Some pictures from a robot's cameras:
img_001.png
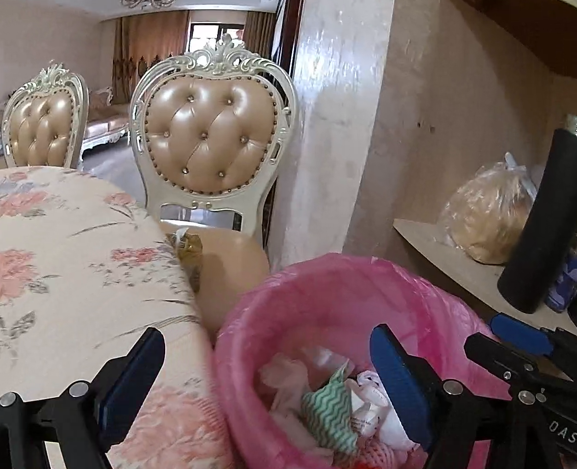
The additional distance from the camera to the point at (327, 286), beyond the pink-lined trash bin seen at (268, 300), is 5 cm.
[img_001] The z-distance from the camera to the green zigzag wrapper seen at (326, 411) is 21 cm.
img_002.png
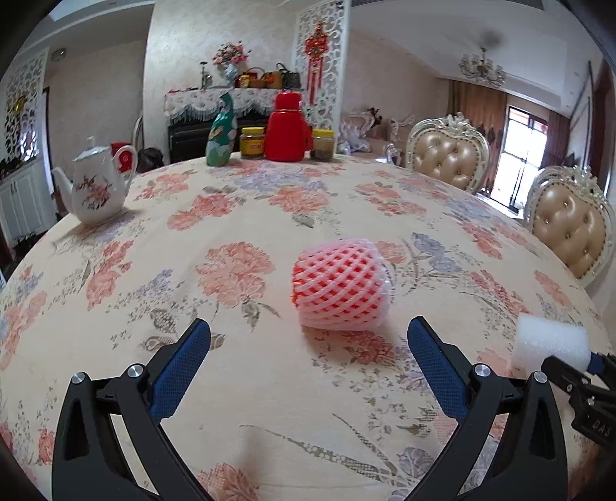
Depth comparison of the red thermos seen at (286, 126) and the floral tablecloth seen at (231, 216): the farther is the red thermos.
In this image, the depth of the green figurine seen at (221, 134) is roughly 61 cm.
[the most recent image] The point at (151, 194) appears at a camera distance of 45 cm.
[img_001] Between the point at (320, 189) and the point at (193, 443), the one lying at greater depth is the point at (320, 189).
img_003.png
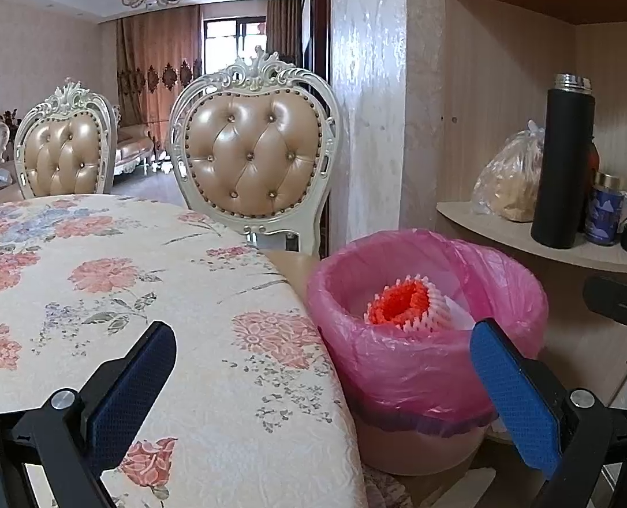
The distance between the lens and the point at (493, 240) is 48 cm.
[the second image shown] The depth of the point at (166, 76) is 158 cm.
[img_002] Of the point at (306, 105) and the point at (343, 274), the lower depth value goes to the point at (343, 274).
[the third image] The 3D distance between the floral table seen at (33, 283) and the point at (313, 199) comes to 82 cm.
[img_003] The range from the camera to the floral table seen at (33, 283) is 36 cm.
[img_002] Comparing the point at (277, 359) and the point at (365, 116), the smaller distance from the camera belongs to the point at (277, 359).
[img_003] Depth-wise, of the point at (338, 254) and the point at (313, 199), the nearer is the point at (338, 254).
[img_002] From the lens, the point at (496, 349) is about 18 cm away.
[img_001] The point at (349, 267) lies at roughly 27 cm from the camera.
